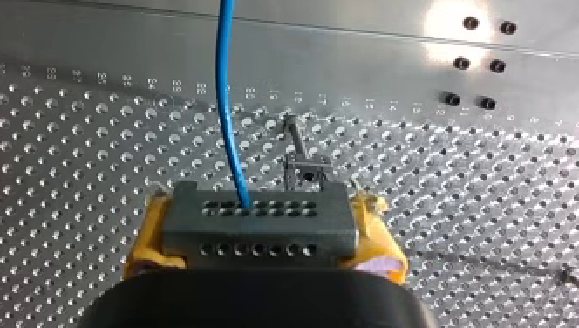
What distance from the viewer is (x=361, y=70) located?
17.81 inches

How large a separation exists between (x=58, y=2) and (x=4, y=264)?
0.250 meters

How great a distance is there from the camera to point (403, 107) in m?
0.464

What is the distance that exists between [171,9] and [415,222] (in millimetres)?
288

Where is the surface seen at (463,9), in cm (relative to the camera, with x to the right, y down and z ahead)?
(14.0, -12.4, 44.2)

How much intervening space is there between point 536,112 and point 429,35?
4.65 inches

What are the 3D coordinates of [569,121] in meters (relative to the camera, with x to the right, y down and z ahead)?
(0.243, -0.037, 0.476)

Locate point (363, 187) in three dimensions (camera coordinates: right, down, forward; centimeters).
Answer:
(6.8, 2.2, 48.4)

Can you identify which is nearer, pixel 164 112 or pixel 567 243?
pixel 164 112

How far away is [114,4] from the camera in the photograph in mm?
424

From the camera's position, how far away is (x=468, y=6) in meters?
0.441

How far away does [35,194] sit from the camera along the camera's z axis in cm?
46.8

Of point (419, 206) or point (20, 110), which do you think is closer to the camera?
point (20, 110)

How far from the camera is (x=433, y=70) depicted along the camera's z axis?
17.93 inches

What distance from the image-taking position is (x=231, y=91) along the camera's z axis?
1.479 feet

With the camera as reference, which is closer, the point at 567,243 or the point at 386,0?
the point at 386,0

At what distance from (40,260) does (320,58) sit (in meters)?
0.321

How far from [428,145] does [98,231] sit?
312 mm

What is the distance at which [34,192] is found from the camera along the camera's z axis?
467mm

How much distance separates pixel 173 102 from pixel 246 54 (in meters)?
0.075

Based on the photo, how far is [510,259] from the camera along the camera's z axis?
0.515 m
